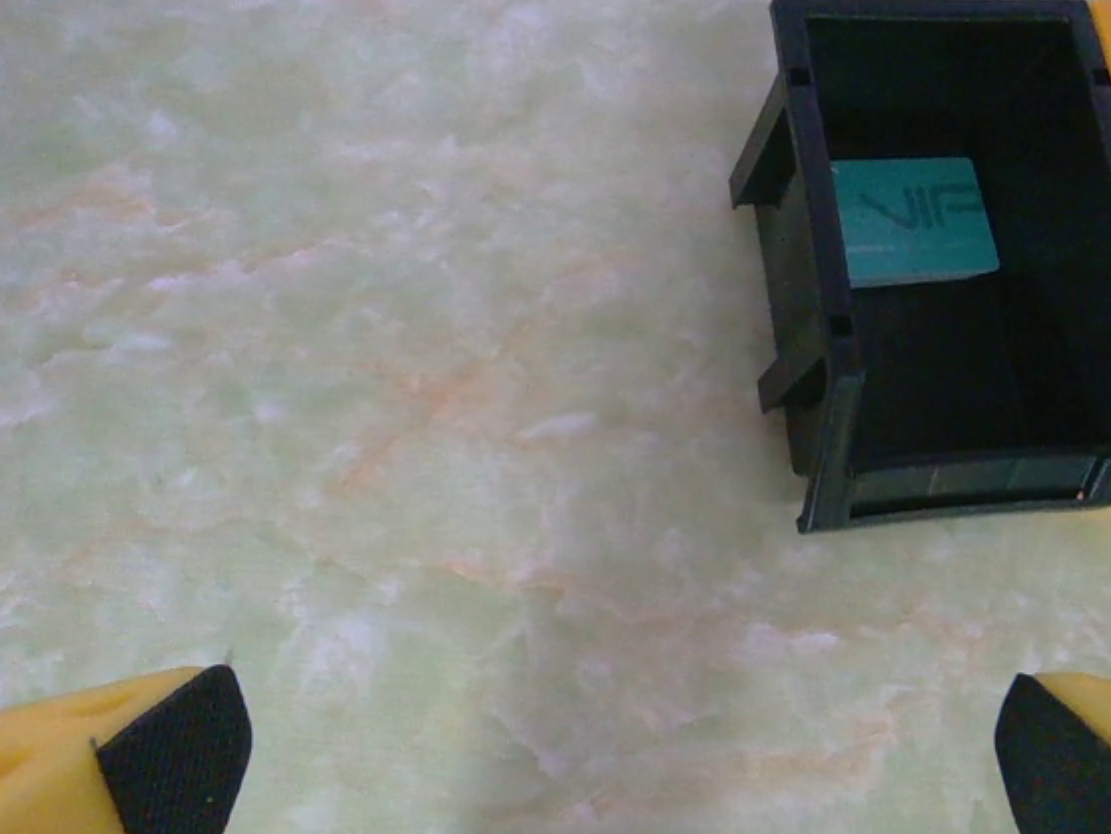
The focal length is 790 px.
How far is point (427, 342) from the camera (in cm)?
30.4
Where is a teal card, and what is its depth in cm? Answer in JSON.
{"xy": [914, 218], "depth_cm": 32.9}
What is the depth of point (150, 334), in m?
0.29
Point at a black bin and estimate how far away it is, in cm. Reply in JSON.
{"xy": [934, 260], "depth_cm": 32.5}
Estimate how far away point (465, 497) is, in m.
0.29
